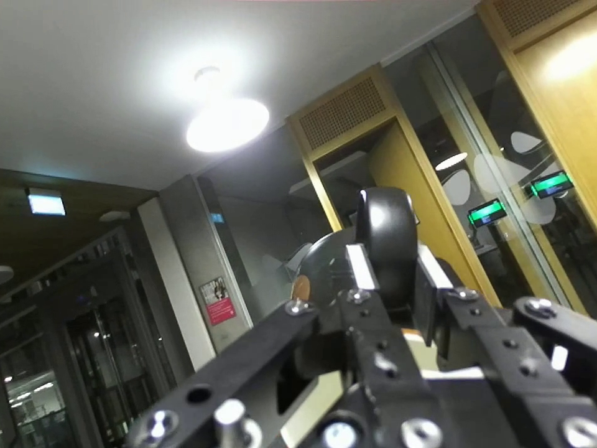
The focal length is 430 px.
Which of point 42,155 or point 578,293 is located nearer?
point 42,155

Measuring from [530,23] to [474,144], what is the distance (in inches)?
41.95

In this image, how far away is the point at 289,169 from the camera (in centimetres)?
521.1

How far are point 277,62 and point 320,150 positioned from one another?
1.011m

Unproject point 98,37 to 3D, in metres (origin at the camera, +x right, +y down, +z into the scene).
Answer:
(-1.111, -1.037, 2.387)

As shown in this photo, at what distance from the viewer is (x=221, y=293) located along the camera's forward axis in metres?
4.387

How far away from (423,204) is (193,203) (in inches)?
93.55

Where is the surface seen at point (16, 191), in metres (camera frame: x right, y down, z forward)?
(-2.299, -0.266, 3.513)

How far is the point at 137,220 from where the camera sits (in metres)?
4.887

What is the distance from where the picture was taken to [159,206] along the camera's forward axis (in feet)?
15.376

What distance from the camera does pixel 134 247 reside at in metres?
4.887

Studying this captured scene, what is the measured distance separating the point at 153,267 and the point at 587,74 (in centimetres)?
453.2

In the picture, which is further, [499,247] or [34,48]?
[499,247]

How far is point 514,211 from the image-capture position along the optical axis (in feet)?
11.924

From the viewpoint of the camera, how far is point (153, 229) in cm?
470.3

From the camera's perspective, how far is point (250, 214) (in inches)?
207.25

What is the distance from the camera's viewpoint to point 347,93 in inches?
156.63

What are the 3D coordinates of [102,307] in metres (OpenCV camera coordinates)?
(-2.416, 1.028, 5.307)

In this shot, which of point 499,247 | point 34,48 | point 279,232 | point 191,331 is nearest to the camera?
point 34,48

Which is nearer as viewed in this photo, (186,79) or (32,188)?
(186,79)

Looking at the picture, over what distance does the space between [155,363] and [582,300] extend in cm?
430.0

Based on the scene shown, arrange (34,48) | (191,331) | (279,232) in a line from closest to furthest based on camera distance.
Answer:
(34,48) < (191,331) < (279,232)

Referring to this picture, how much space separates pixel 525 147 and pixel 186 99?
290.6cm
